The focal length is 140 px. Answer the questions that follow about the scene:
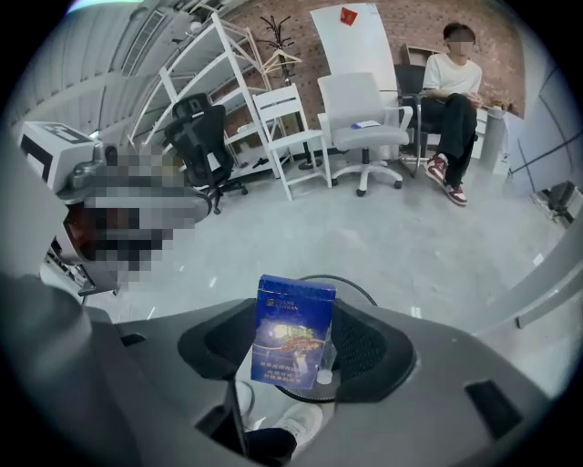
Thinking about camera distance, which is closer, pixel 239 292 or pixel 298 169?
pixel 239 292

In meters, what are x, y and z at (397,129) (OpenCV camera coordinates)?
(0.643, -0.631, 0.595)

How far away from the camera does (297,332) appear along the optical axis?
0.092m

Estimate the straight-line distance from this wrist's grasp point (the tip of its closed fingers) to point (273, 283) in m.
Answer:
0.020

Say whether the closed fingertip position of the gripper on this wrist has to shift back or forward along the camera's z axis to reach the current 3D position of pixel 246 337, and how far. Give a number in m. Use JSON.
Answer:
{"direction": "back", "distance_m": 0.026}

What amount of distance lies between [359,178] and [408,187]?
396mm

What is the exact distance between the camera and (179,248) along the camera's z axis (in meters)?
1.117

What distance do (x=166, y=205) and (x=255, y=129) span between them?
1512 millimetres

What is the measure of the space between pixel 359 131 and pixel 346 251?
0.718 meters

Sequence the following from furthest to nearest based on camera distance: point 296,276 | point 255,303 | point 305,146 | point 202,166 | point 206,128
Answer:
point 305,146 > point 202,166 > point 206,128 > point 296,276 > point 255,303

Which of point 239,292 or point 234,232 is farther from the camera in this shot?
point 234,232

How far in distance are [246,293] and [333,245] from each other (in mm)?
481

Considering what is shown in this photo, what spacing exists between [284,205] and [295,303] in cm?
100.2

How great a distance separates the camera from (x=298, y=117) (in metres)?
1.177

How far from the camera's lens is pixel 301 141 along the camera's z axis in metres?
0.790

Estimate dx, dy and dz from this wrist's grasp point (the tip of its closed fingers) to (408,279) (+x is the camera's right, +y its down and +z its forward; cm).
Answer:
(46.5, 12.5, 32.5)

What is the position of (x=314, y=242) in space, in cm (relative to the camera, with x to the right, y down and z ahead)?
(12.1, 4.3, 71.3)

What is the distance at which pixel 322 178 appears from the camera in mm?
1223

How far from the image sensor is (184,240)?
3.942ft

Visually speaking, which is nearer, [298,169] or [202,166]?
[202,166]

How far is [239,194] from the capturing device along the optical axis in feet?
5.093

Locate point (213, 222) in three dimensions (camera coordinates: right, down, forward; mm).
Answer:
(-764, -116, 1249)

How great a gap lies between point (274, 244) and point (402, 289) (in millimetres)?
649

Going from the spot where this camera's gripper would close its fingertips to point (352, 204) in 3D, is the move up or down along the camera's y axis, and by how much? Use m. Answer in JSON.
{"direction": "up", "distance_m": 0.241}

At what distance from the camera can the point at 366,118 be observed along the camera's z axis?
31.29 inches

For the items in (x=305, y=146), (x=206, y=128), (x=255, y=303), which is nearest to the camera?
(x=255, y=303)

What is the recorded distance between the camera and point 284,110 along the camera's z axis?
0.922 m
